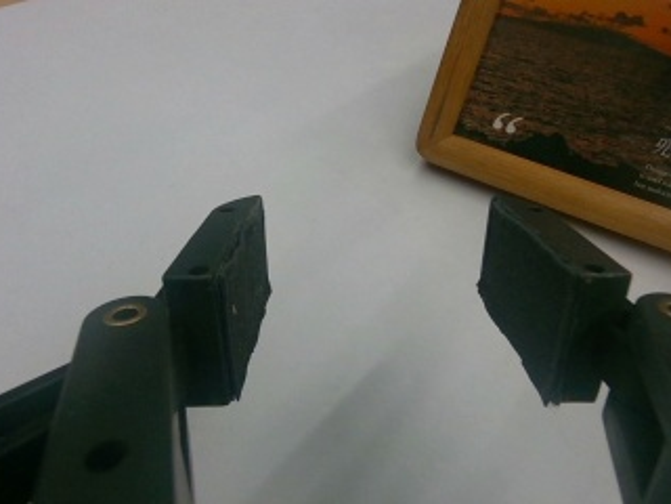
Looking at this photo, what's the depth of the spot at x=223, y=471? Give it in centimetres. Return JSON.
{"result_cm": 12.4}
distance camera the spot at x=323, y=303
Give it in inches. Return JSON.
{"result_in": 6.4}
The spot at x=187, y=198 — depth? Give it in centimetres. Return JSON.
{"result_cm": 19.5}
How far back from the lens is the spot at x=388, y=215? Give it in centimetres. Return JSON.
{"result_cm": 19.3}
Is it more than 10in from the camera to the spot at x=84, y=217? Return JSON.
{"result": false}
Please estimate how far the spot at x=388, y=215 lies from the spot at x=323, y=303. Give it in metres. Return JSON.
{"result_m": 0.053}
